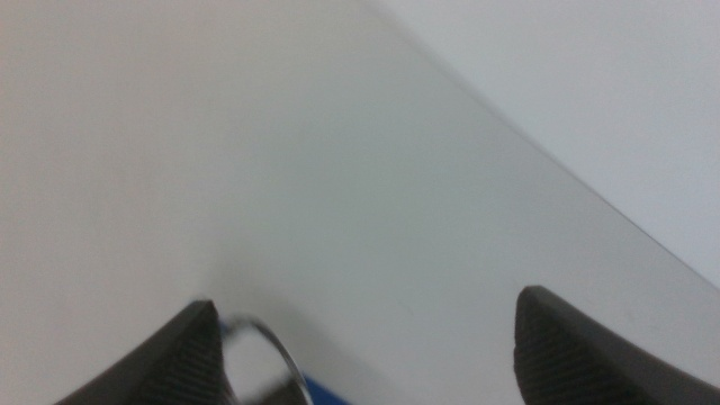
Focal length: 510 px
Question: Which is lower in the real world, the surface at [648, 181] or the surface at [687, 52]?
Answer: the surface at [648, 181]

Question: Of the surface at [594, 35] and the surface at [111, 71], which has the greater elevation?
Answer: the surface at [594, 35]

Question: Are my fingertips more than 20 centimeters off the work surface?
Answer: yep

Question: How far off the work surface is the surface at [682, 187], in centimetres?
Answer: 4.6 centimeters

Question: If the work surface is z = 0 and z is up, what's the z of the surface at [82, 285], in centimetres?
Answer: 0.0 centimeters

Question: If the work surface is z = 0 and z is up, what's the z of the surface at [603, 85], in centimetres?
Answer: 7.8 centimeters

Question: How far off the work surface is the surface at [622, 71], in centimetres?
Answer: 10.0 centimeters

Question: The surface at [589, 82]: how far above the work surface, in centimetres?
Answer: 7.2 centimeters

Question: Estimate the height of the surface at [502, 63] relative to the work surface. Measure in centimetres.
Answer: 2.7 centimeters

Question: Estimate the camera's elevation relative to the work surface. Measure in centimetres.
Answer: 37.0 centimeters

